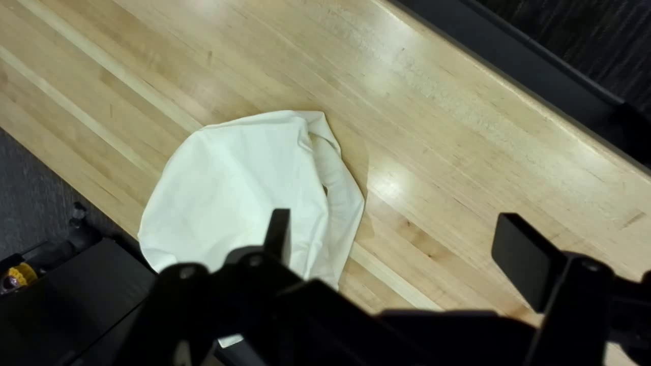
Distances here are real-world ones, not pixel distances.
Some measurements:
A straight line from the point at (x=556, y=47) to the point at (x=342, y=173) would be 108 cm long.
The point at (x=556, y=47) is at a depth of 115 cm.
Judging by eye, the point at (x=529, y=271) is 13 cm from the camera.
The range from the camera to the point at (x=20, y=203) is 282 cm.
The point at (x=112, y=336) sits 224 cm from the camera.
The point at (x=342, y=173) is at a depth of 43 cm.
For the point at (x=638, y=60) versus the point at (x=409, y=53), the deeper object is the point at (x=638, y=60).
